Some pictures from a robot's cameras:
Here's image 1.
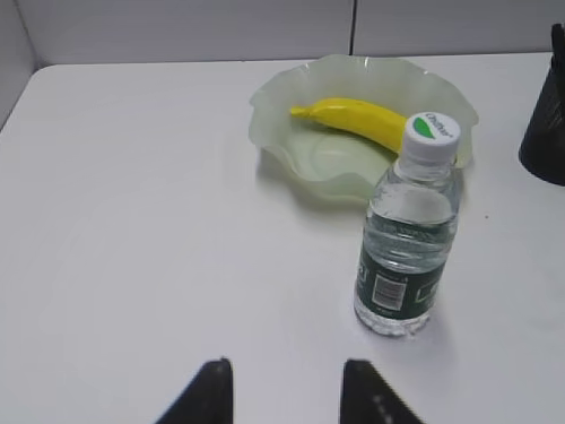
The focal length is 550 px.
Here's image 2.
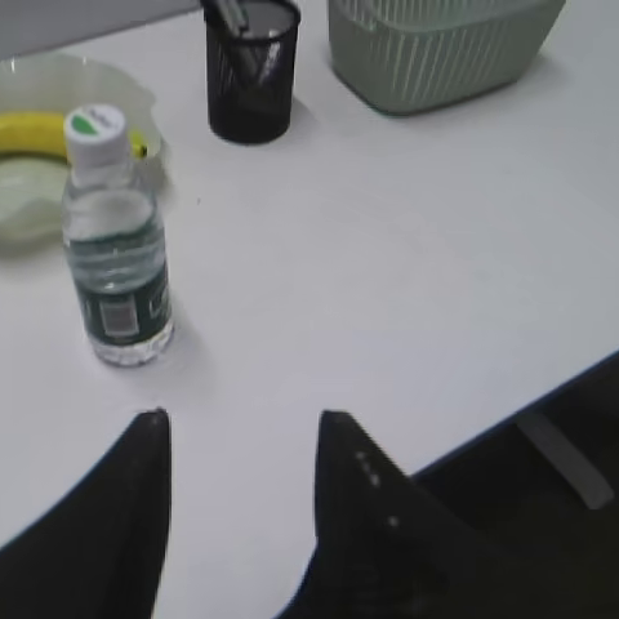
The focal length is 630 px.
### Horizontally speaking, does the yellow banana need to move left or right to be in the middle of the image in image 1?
left

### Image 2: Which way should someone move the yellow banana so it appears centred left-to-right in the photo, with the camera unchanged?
right

